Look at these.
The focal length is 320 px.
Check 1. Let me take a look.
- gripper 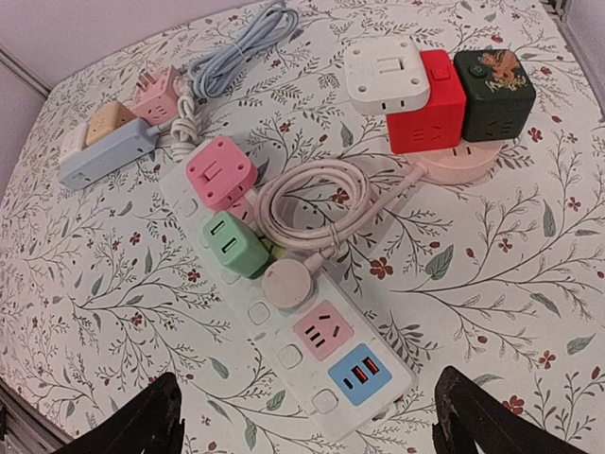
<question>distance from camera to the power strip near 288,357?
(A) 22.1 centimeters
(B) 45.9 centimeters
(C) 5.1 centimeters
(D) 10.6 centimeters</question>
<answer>(A) 22.1 centimeters</answer>
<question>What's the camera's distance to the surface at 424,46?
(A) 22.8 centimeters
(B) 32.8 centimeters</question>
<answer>(B) 32.8 centimeters</answer>
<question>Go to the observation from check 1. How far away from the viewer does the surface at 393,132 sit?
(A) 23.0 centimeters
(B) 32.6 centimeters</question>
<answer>(A) 23.0 centimeters</answer>
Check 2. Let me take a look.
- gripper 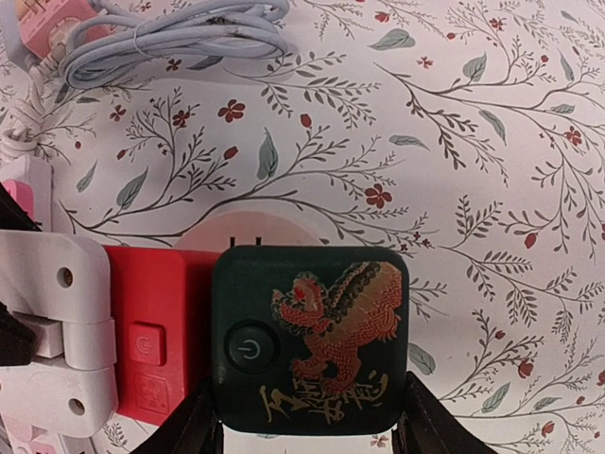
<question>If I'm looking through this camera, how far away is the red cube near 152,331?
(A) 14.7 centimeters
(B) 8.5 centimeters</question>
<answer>(B) 8.5 centimeters</answer>
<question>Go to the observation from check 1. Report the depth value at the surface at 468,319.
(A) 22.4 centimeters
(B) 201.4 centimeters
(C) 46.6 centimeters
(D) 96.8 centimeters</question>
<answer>(A) 22.4 centimeters</answer>
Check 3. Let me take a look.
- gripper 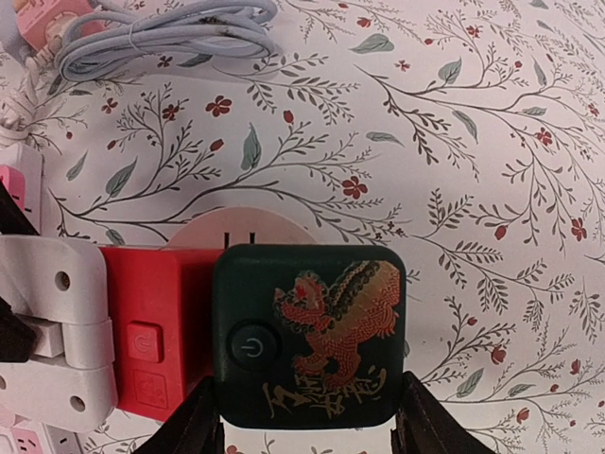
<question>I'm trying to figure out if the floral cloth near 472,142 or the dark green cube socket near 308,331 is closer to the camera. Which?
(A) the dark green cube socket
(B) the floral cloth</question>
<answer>(A) the dark green cube socket</answer>
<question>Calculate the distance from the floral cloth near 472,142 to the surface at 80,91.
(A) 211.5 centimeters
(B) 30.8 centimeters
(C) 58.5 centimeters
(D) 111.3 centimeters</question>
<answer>(B) 30.8 centimeters</answer>
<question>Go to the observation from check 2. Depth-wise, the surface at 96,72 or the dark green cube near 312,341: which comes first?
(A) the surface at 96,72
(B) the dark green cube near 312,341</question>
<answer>(B) the dark green cube near 312,341</answer>
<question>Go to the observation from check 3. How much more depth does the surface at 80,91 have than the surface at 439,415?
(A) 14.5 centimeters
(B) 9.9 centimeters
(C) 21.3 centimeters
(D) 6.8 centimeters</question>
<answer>(A) 14.5 centimeters</answer>
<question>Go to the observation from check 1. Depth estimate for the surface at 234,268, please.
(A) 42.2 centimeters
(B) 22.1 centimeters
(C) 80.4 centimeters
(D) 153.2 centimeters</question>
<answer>(B) 22.1 centimeters</answer>
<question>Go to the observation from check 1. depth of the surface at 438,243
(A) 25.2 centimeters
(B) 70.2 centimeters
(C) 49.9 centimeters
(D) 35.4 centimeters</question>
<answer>(A) 25.2 centimeters</answer>
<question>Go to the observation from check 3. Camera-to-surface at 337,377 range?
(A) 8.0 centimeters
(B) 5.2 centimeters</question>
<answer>(A) 8.0 centimeters</answer>
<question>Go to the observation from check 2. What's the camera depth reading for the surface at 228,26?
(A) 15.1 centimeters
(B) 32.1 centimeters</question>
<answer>(A) 15.1 centimeters</answer>
